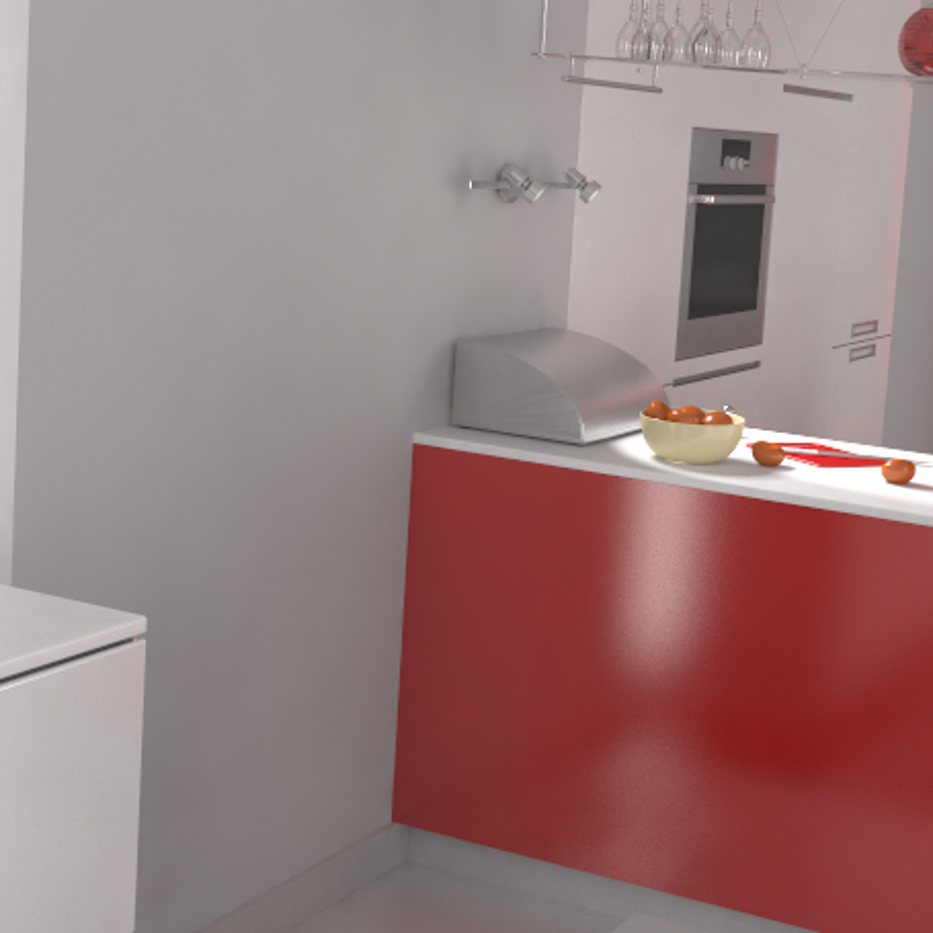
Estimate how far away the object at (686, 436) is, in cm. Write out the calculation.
Edge pixels: (642, 433), (742, 435)
Real size ≈ 19.3 cm
Size in the image = √((742 − 642)² + (435 − 433)²) = 100 px
Focal length ≈ 1820 px
Depth = focal length × real size ÷ size in the image = 1820 × 19.3 ÷ 100 = 351.3 cm
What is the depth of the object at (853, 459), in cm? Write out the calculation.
Edge pixels: (782, 452), (909, 464)
Real size ≈ 25.5 cm
Size in the image = √((909 − 782)² + (464 − 452)²) = 128 px
Depth = focal length × real size ÷ size in the image = 1820 × 25.5 ÷ 128 = 362.6 cm
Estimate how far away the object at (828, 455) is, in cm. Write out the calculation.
Edge pixels: (754, 458), (890, 459)
Real size ≈ 27.2 cm
Size in the image = √((890 − 754)² + (459 − 458)²) = 136 px
Depth = focal length × real size ÷ size in the image = 1820 × 27.2 ÷ 136 = 364.0 cm
